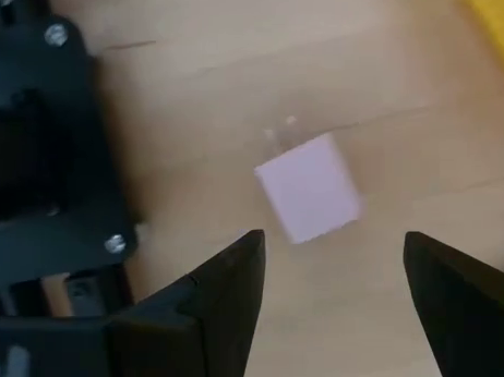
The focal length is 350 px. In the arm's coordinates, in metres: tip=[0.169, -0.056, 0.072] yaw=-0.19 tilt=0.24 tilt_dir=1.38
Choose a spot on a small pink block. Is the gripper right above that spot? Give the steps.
Small pink block: pixel (309, 189)
Where the gripper would land: (313, 209)
Gap right in the image: about -0.002 m
Gap up in the image: about 0.010 m
Image right, in the arm's axes = (cos(yaw), sin(yaw)) = (cos(-0.19), sin(-0.19)) = (0.982, -0.189)
Image up, in the arm's axes = (-sin(yaw), cos(yaw)) = (0.189, 0.982)
Move = gap right * image right + gap up * image up = -0.002 * (0.982, -0.189) + 0.010 * (0.189, 0.982) = (0.000, 0.010) m
New position = tip + move = (0.169, -0.056) + (0.000, 0.010) = (0.169, -0.046) m
Length of the move = sqrt(0.000^2 + 0.010^2) = 0.010 m
Lined up (within 0.02 m)? 0.010 < 0.02, so yes
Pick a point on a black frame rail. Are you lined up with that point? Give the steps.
Black frame rail: pixel (15, 171)
Where the gripper would land: (313, 209)
Gap right in the image: about -0.127 m
Gap up in the image: about 0.020 m
Image right, in the arm's axes = (cos(yaw), sin(yaw)) = (cos(-0.19), sin(-0.19)) = (0.982, -0.189)
Image up, in the arm's axes = (-sin(yaw), cos(yaw)) = (0.189, 0.982)
Move = gap right * image right + gap up * image up = -0.127 * (0.982, -0.189) + 0.020 * (0.189, 0.982) = (-0.121, 0.044) m
New position = tip + move = (0.169, -0.056) + (-0.121, 0.044) = (0.048, -0.012) m
Length of the move = sqrt((-0.121)^2 + 0.044^2) = 0.129 m
Lined up (within 0.02 m)? 0.129 >= 0.02, so no
